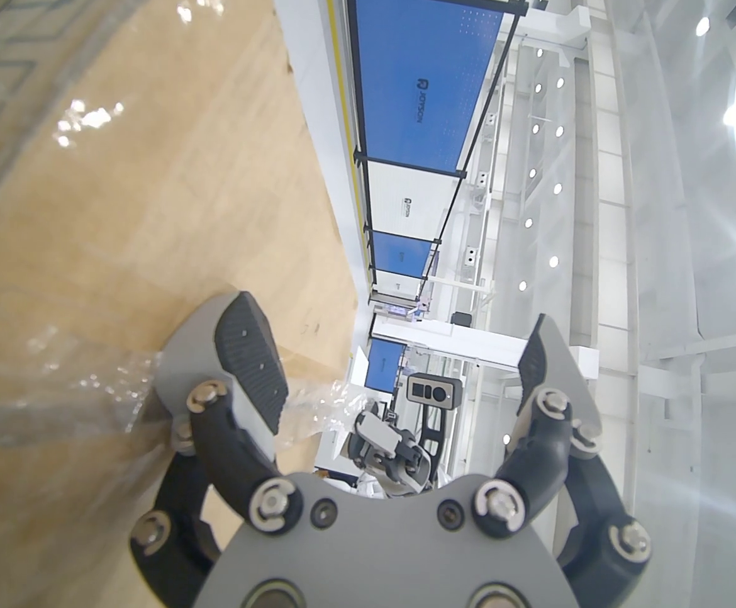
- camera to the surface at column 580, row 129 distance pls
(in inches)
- Approximately 207.4 inches.
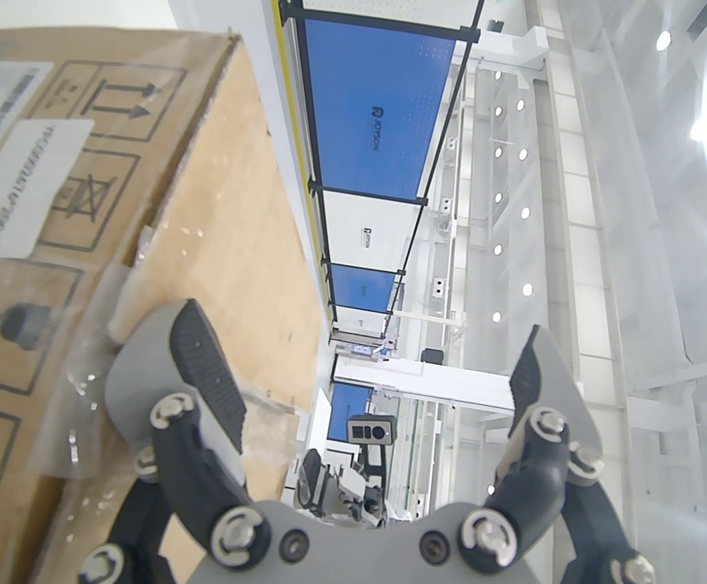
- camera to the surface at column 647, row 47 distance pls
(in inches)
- Approximately 166.2 inches.
